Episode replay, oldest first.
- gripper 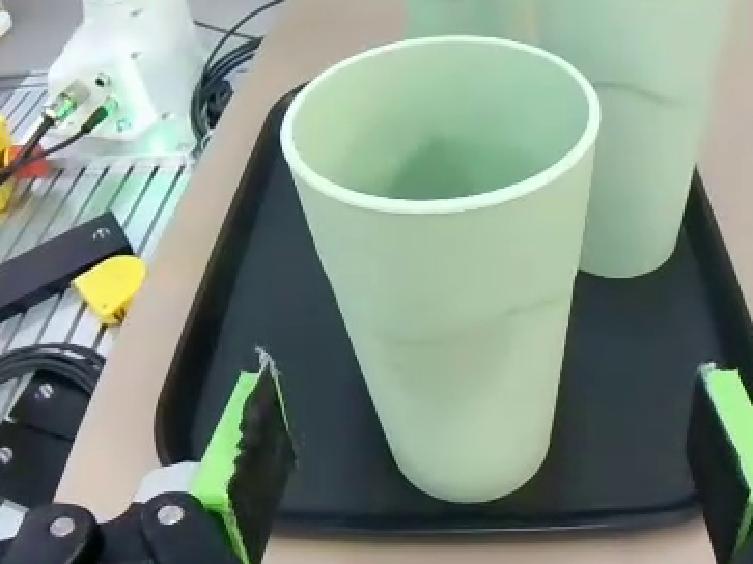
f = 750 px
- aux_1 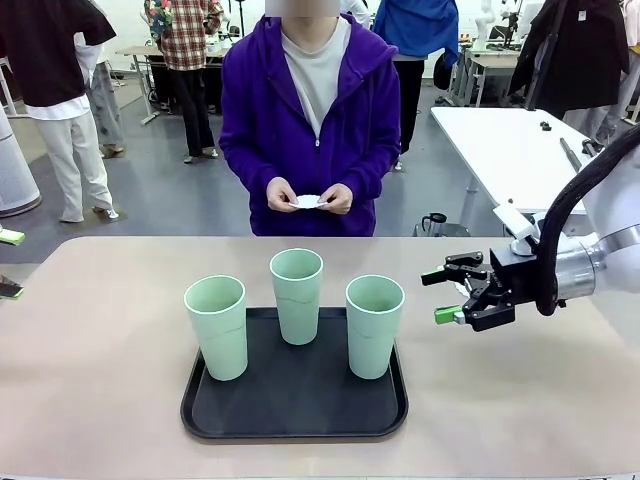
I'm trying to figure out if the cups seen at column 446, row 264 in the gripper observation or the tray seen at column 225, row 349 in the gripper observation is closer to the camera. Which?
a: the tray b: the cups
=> b
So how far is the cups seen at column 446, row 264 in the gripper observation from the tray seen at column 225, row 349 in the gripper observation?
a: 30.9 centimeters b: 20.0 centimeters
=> b
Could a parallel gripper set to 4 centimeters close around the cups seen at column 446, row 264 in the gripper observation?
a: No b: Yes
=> a
